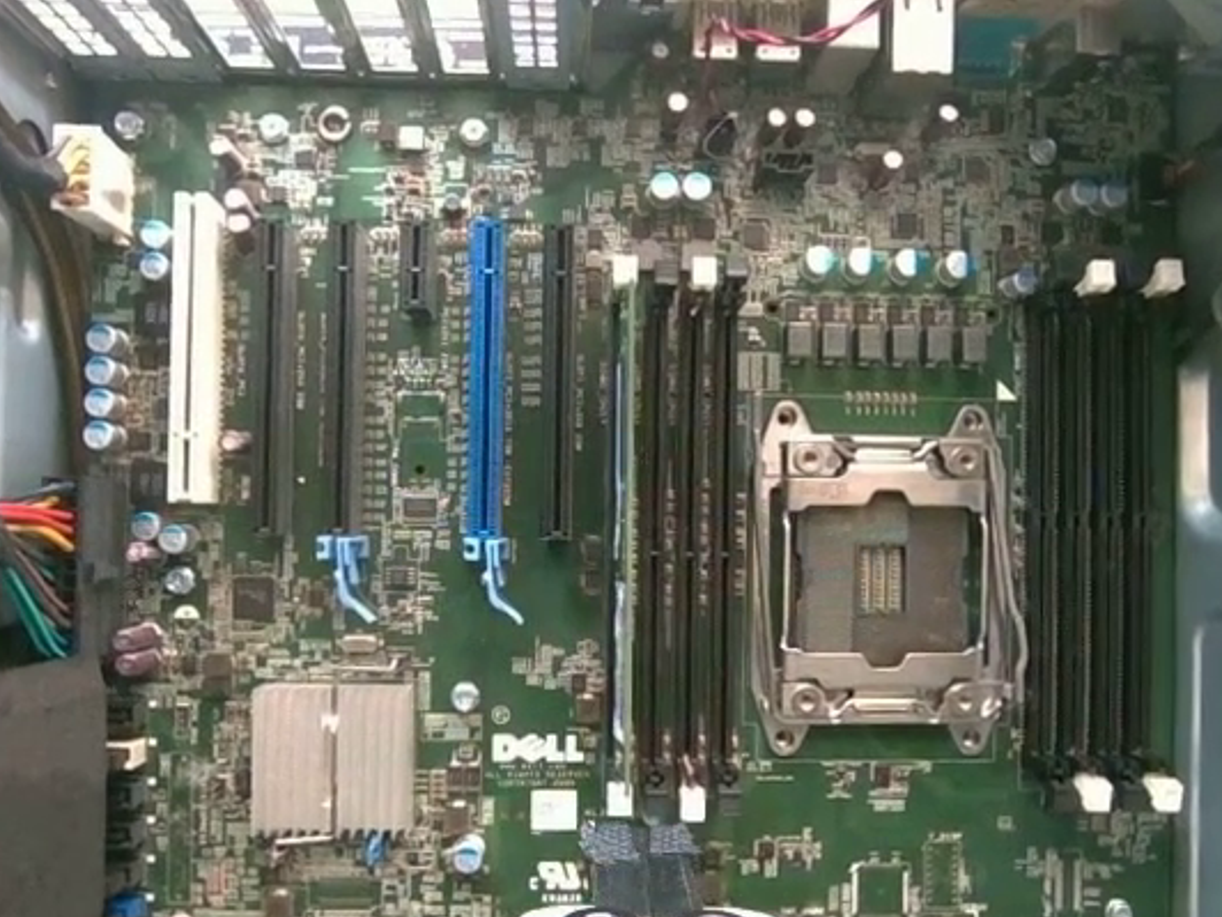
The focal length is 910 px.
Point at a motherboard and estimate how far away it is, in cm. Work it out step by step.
Pixel: (602, 458)
Edges: (130, 551), (1171, 534)
Apparent size = √((1171 - 130)² + (551 - 534)²) = 1041 px
Physical size ≈ 30.6 cm
Distance from the camera = focal length × physical size / apparent size = 910 × 30.6 / 1041 = 26.7 cm
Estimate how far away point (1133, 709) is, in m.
0.268
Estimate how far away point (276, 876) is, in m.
0.263
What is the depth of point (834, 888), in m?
0.269
